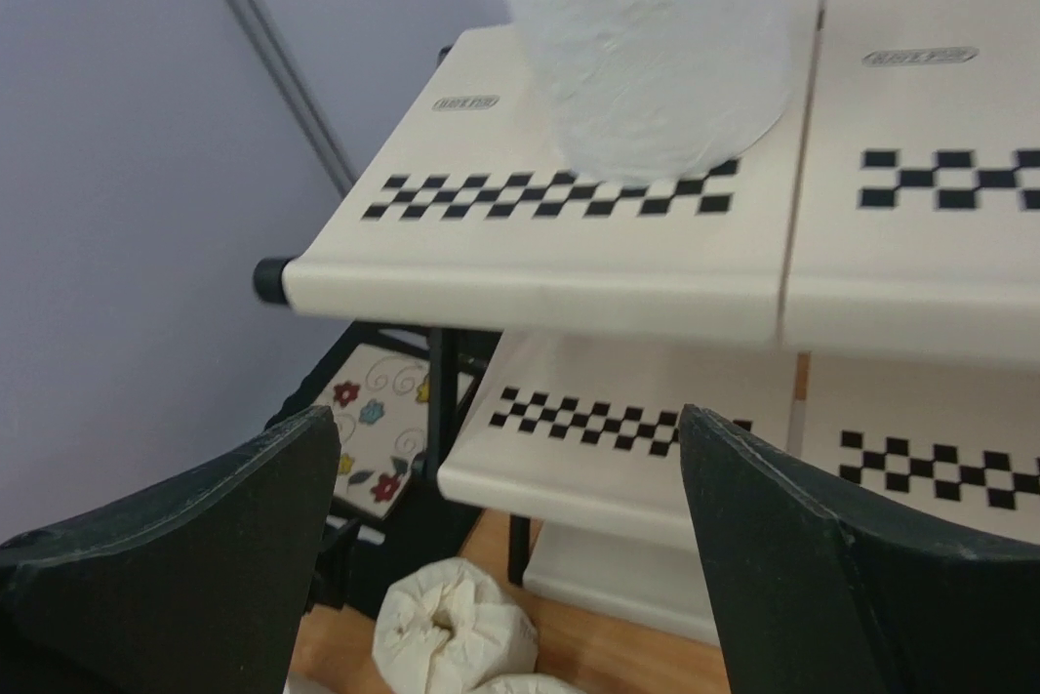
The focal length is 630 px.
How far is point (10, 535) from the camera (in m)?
0.678
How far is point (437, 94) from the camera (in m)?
0.395
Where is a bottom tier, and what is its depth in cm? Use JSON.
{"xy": [630, 579], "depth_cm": 57.1}
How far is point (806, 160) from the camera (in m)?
0.256
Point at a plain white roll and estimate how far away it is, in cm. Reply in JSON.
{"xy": [660, 71], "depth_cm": 23.9}
